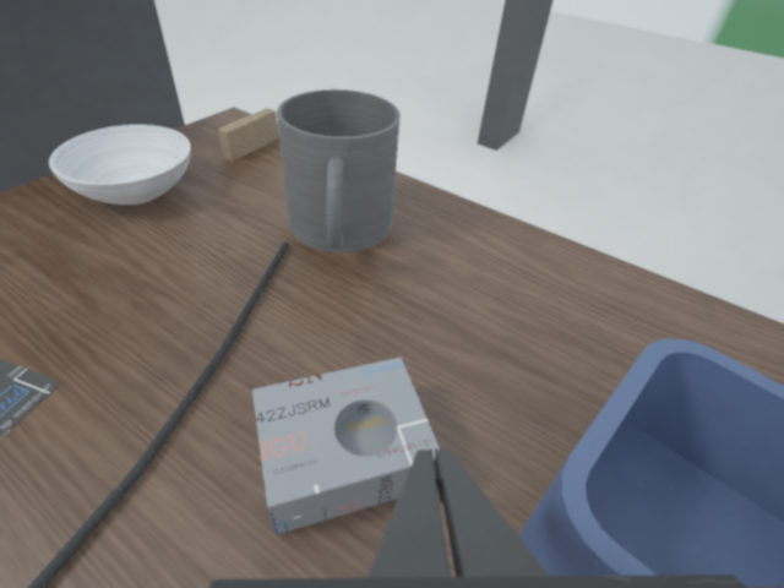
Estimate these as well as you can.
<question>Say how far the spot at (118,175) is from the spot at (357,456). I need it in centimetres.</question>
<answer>35.7cm</answer>
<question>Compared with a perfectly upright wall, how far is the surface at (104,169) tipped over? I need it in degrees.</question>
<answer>49°</answer>
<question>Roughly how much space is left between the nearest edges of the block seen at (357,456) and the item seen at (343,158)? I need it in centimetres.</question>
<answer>10.1cm</answer>
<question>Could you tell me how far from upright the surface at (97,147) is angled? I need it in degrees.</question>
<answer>28°</answer>
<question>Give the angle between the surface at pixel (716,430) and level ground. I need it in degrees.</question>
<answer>90°</answer>
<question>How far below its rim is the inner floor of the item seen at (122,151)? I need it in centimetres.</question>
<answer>3.5cm</answer>
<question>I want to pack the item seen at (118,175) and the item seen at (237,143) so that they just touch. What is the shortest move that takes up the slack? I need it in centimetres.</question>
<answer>3.8cm</answer>
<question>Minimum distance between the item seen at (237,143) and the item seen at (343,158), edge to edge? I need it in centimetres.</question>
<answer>10.2cm</answer>
